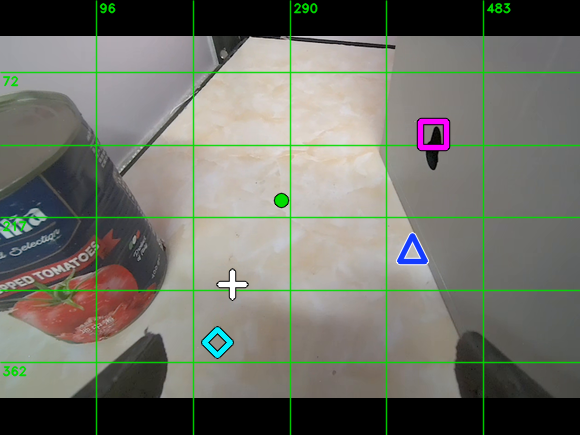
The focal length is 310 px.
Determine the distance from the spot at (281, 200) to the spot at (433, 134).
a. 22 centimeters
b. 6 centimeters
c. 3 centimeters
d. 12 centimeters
d
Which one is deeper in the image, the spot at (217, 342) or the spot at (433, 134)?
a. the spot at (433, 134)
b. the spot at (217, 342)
b
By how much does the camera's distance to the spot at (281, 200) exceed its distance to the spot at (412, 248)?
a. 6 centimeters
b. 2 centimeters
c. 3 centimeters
c
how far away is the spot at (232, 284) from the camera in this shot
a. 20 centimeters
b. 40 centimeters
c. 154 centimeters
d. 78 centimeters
a
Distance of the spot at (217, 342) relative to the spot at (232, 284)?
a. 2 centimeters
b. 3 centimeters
b
